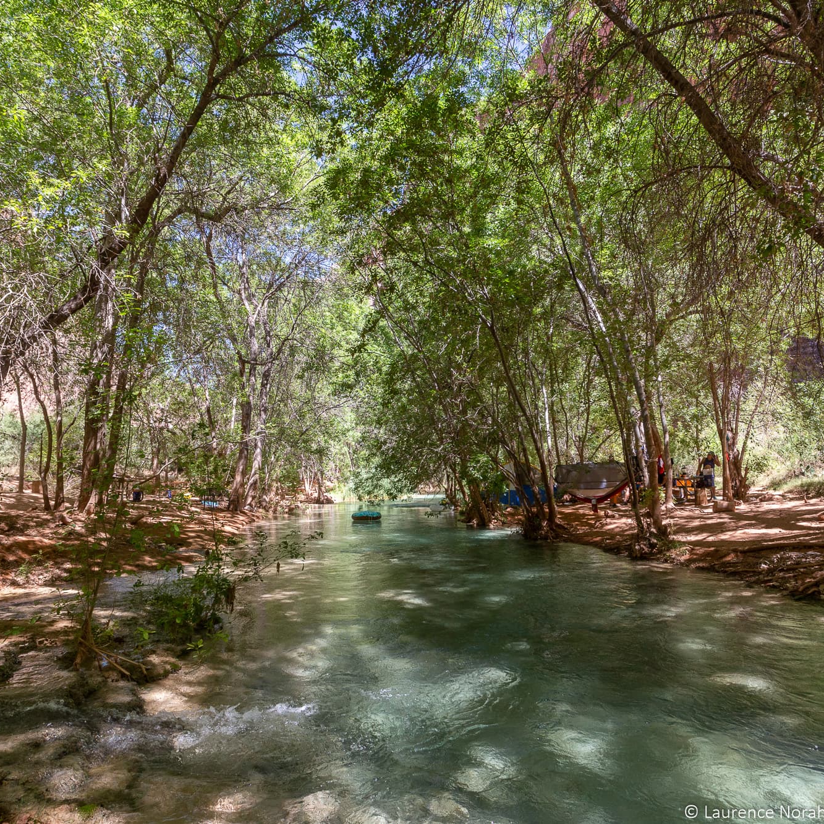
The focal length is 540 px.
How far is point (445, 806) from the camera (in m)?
2.73
